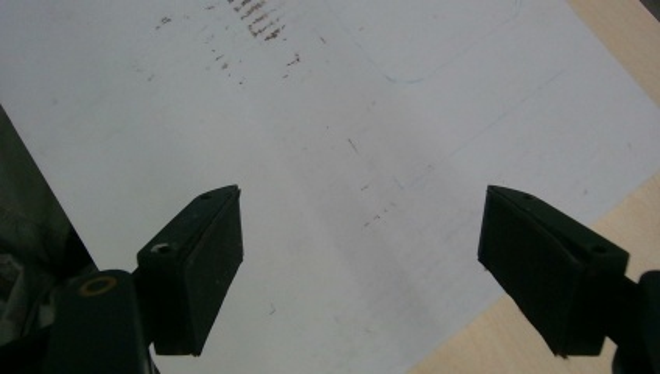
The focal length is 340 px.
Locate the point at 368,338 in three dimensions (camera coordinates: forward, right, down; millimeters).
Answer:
(281, 32, 127)

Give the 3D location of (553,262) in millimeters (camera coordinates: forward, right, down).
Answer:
(72, 48, 16)

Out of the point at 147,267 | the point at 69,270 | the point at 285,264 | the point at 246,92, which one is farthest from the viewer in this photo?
the point at 69,270

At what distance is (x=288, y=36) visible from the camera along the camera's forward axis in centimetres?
32.2

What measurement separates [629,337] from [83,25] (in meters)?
0.425

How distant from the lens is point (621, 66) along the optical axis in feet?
1.088

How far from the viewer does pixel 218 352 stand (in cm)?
27.5

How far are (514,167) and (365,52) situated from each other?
6.91 inches

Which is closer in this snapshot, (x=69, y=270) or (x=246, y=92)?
(x=246, y=92)

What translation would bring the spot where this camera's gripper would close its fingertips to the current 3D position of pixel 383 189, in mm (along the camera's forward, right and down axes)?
(189, 39, -4)

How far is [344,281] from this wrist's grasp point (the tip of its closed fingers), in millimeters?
190

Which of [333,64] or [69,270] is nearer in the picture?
[333,64]

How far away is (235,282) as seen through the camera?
284mm

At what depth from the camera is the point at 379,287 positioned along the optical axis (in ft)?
0.944

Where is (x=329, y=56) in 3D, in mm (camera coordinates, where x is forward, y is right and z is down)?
(320, 0, -123)

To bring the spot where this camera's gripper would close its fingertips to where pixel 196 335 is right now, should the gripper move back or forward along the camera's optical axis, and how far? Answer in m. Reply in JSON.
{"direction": "back", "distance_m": 0.041}

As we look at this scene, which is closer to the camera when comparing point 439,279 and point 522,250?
point 522,250

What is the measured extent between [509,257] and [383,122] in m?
0.236

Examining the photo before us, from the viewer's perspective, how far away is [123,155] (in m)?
0.299

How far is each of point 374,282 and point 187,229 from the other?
0.773 feet

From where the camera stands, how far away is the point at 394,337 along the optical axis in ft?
0.925

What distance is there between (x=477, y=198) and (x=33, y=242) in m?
0.562

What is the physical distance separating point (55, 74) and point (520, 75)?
43.7 centimetres

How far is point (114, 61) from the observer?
0.313 meters

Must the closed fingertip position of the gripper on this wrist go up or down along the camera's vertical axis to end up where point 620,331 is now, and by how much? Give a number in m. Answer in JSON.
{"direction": "down", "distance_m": 0.021}

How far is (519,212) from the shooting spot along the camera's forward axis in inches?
3.30

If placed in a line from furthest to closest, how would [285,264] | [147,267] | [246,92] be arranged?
[246,92], [285,264], [147,267]
